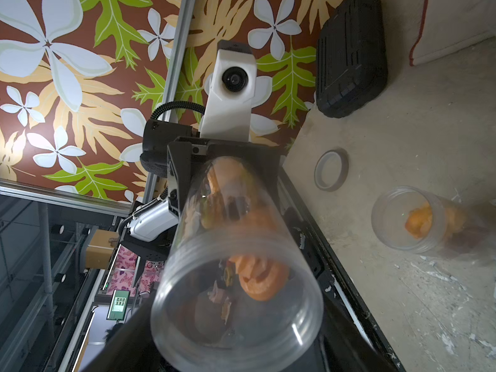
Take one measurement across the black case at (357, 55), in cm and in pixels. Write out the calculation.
Real span ≈ 16.0 cm
Edges: (316, 55), (385, 55)
Span in the image = 385 - 316 = 69 px
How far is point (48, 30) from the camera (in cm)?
49.4
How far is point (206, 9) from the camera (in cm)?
52.2
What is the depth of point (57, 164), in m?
0.654
